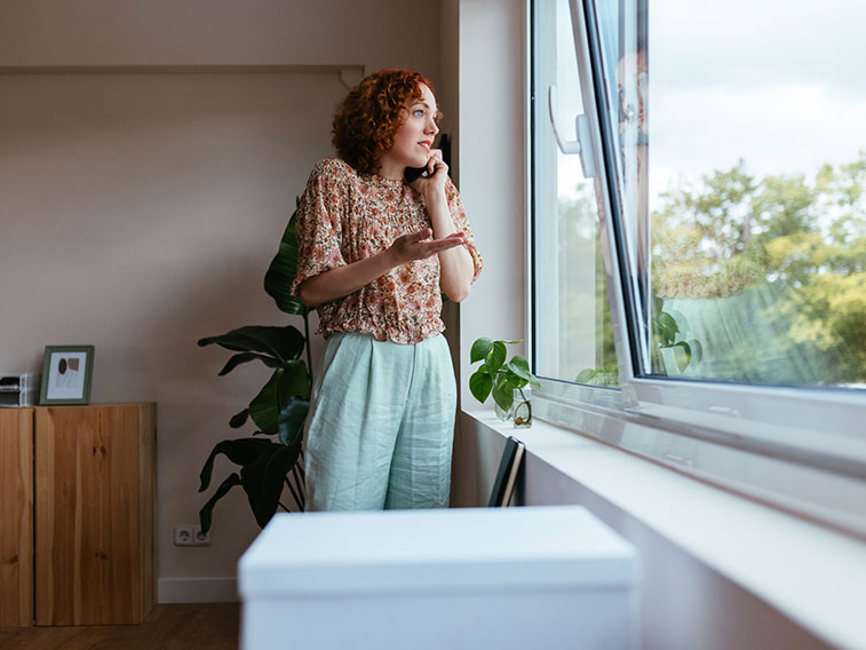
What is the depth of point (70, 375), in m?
3.484
